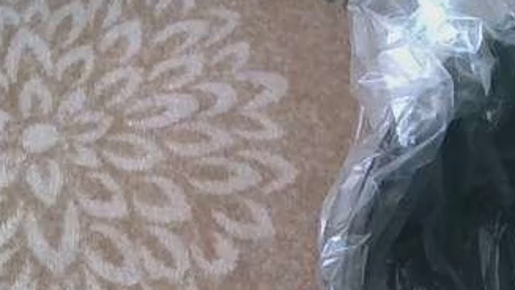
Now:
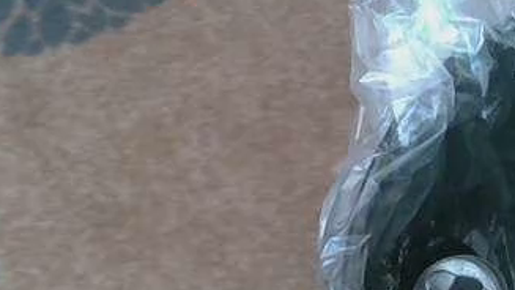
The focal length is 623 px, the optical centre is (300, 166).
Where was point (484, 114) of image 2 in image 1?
moved
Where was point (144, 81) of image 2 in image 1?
hidden
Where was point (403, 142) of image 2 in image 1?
moved
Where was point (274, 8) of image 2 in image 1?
out of view
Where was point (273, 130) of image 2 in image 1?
out of view
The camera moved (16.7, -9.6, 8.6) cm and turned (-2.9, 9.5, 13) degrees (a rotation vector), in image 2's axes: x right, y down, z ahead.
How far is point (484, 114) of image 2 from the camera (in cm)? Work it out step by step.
Match in image 1: it moved, so can't triangulate
Depth by eye ≈ 19.5 cm
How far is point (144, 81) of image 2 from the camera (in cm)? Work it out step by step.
Match in image 1: hidden, so can't triangulate
Depth by eye ≈ 56.4 cm
